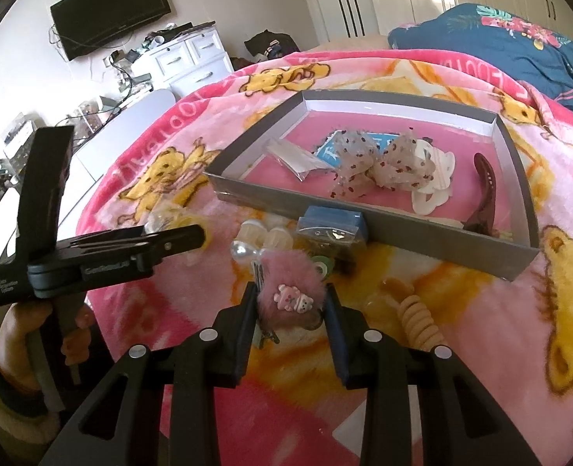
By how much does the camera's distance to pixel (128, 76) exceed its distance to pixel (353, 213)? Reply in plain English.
Estimated 77.4cm.
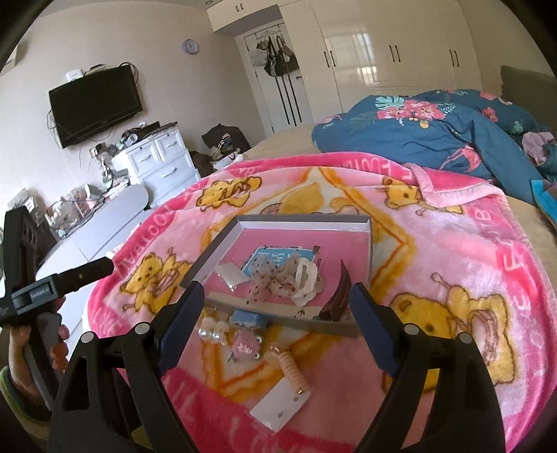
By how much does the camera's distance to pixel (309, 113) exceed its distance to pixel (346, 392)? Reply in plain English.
Estimated 280.7cm.
